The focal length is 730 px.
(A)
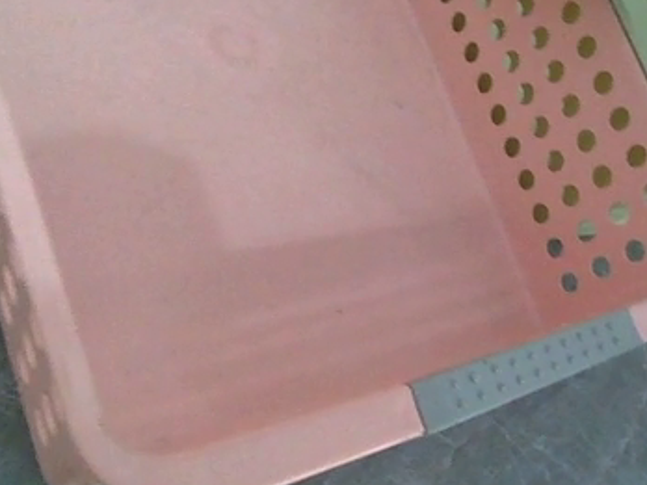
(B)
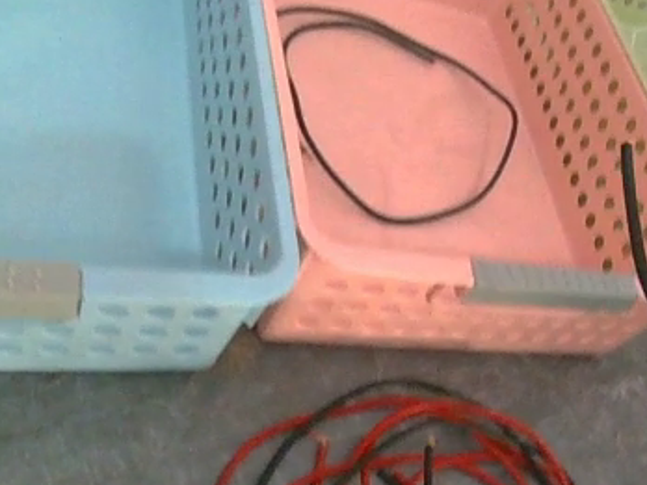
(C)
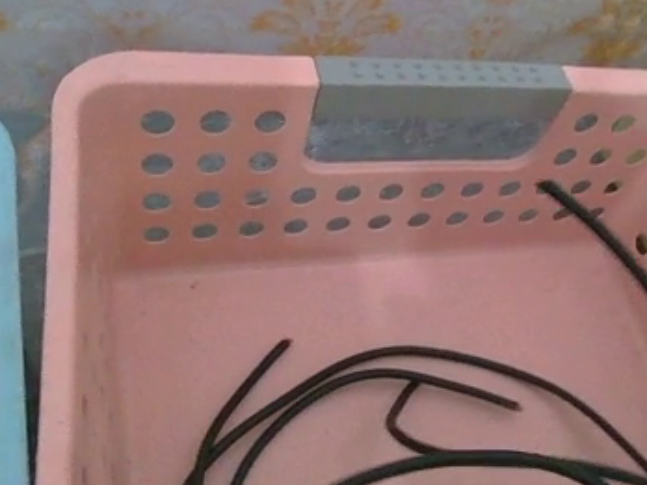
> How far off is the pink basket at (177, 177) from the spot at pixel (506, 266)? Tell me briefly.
About 131 mm, straight-line.
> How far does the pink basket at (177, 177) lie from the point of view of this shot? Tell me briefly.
211 mm, roughly.
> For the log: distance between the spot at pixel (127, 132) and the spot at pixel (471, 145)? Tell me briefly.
Best guess: 104 mm.
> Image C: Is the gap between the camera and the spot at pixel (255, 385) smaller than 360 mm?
yes
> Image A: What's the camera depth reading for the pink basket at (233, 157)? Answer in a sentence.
Its depth is about 250 mm.
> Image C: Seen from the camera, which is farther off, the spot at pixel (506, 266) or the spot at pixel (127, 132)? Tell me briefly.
Farther: the spot at pixel (506, 266)
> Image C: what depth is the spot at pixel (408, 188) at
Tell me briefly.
239 mm, roughly.
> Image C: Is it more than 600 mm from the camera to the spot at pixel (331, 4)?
no
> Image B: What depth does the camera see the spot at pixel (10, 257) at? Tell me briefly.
Roughly 290 mm.
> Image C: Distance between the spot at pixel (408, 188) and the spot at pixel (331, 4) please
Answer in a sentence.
My estimate is 86 mm.
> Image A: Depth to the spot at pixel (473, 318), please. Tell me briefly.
Close to 275 mm.
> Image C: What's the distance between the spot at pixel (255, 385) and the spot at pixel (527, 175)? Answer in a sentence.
It comes to 114 mm.
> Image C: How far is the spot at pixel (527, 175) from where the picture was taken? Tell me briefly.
Depth: 246 mm.
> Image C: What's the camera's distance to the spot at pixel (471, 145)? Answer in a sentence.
I'd say 231 mm.
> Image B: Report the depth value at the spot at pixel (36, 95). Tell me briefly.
Looks like 338 mm.
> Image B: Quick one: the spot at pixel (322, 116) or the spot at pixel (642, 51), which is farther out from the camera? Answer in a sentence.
The spot at pixel (642, 51) is the more distant one.
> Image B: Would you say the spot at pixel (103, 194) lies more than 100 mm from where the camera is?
yes
